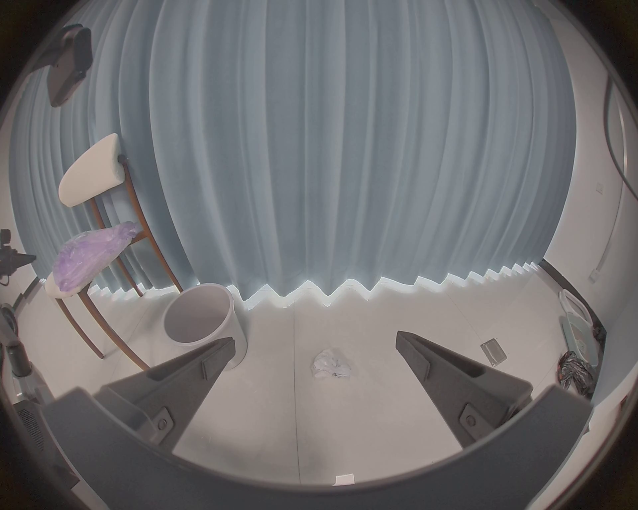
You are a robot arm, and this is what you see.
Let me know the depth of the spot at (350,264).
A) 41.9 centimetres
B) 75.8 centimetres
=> B) 75.8 centimetres
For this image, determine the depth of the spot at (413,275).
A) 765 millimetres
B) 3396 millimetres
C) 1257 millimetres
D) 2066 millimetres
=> A) 765 millimetres
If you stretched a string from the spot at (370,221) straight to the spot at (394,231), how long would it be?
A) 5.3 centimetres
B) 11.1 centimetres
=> B) 11.1 centimetres
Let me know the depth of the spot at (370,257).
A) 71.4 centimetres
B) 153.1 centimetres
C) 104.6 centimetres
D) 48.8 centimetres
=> A) 71.4 centimetres
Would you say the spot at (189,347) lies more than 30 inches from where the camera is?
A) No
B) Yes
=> A) No
